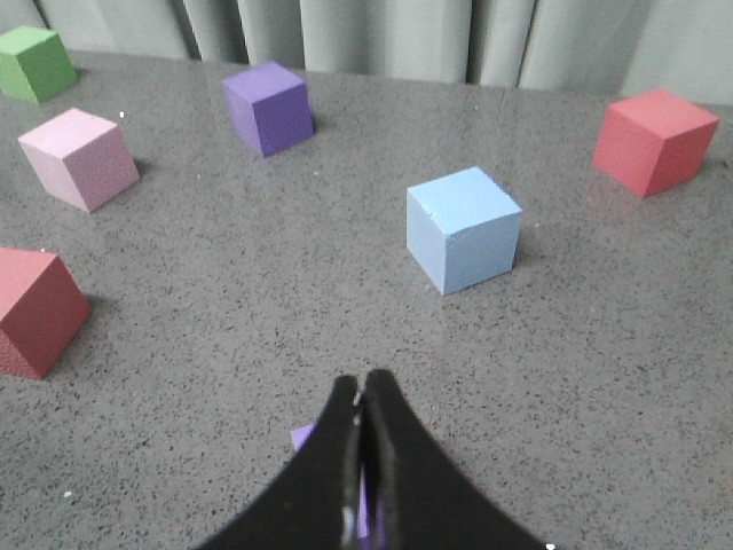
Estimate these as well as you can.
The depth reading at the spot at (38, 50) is 0.633 m.
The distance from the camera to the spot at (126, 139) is 0.591 m.
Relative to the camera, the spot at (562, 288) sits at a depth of 0.415 m.
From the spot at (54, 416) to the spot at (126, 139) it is 0.326 m.
